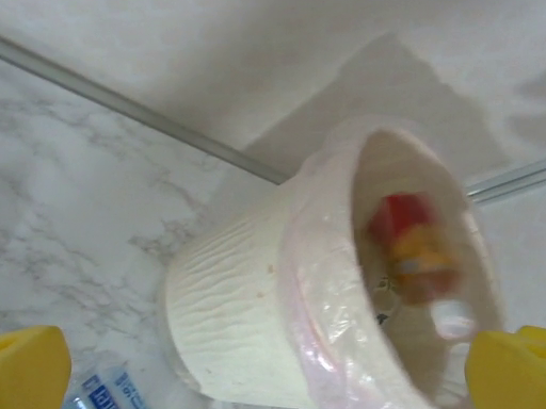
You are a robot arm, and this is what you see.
Seen from the camera, the pinkish liner seen at (323, 318) lies at a depth of 28.2cm.
Of the point at (490, 191) and the point at (525, 2), the one with the larger depth is the point at (490, 191).
Straight-line distance, the point at (175, 385) to the pinkish liner seen at (323, 318): 27.1cm.
The 3D distance between the point at (490, 191) and the point at (464, 91) comes to 30.6cm.
